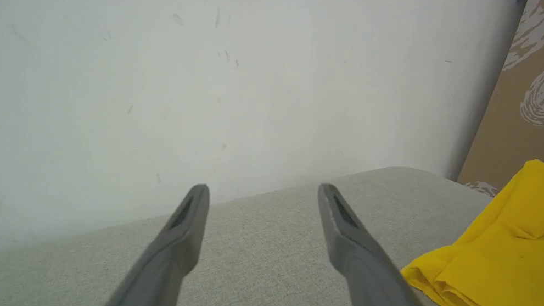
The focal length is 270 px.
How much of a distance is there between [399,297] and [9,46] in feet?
1.536

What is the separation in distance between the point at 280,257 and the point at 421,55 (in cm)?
62.9

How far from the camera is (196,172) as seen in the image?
50.6 cm

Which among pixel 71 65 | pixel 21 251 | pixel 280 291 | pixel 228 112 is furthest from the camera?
pixel 228 112

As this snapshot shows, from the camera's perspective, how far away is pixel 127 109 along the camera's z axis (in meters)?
0.411

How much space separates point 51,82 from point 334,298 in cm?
43.1

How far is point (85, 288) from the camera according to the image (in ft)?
0.775

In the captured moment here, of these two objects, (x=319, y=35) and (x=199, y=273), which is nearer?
(x=199, y=273)

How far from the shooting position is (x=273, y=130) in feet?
1.795

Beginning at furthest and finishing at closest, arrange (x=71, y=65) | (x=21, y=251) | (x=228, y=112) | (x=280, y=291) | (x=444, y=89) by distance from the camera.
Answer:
(x=444, y=89)
(x=228, y=112)
(x=71, y=65)
(x=21, y=251)
(x=280, y=291)

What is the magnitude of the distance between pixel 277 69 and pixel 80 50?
0.302 m

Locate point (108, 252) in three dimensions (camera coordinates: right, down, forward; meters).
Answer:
(-0.172, 0.105, 0.282)

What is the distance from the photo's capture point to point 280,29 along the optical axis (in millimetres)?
467

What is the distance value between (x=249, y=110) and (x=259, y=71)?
0.074 m

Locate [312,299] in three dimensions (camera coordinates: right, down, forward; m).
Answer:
(0.034, 0.125, 0.229)

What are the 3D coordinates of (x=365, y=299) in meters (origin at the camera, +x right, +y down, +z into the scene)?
(0.022, 0.035, 0.065)

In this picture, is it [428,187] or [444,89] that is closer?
[428,187]

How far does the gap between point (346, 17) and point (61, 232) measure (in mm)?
636

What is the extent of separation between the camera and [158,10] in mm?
375

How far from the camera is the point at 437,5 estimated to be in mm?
611

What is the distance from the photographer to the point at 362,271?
6.8 centimetres

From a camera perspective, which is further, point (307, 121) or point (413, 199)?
point (307, 121)

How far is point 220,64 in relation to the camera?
44.5 centimetres
